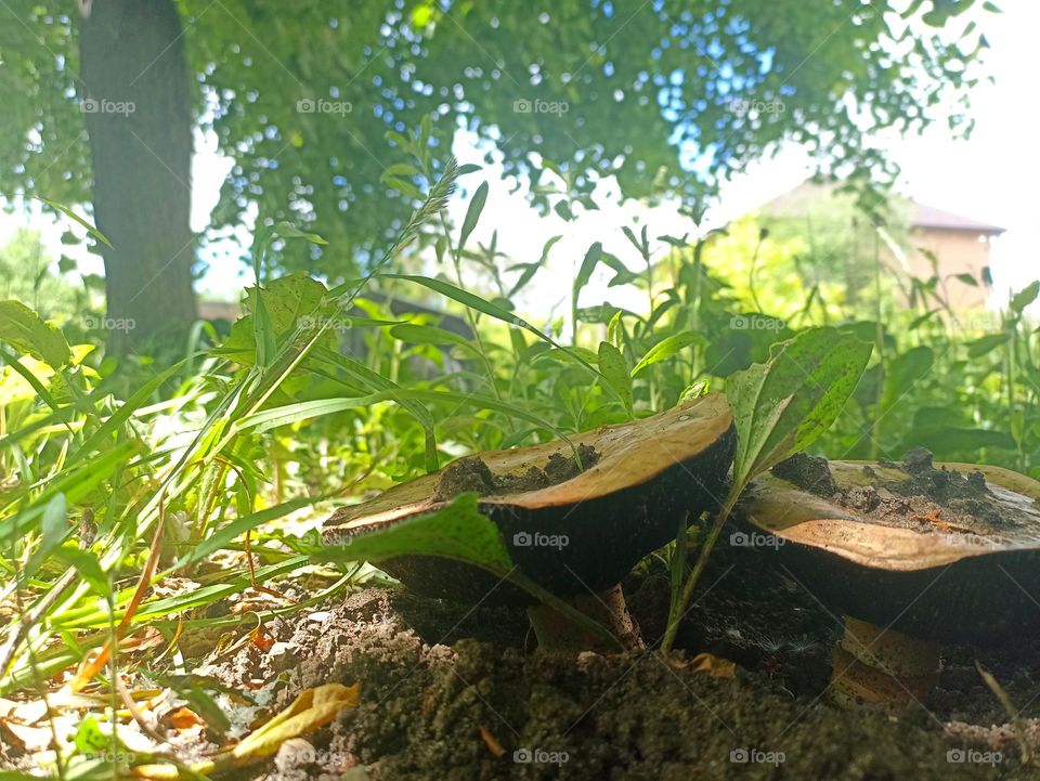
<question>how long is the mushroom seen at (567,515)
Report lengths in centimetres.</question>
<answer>I'd say 9.6cm.</answer>
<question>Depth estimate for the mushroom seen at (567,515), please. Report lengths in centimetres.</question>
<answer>Depth: 23.5cm.</answer>
